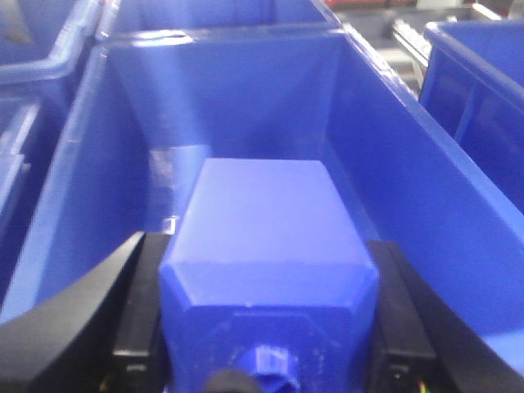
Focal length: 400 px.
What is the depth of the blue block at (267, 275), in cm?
7.4
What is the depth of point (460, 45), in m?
0.531
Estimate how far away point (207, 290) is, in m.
0.071
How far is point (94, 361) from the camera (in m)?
0.074
